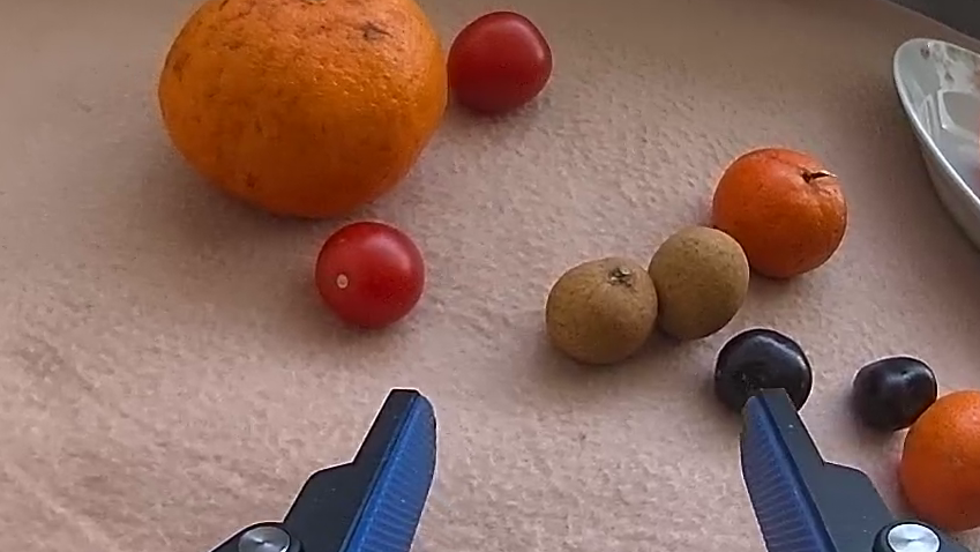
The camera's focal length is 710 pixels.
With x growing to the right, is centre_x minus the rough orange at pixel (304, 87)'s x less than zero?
no

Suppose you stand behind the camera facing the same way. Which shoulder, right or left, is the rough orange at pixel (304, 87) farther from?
right

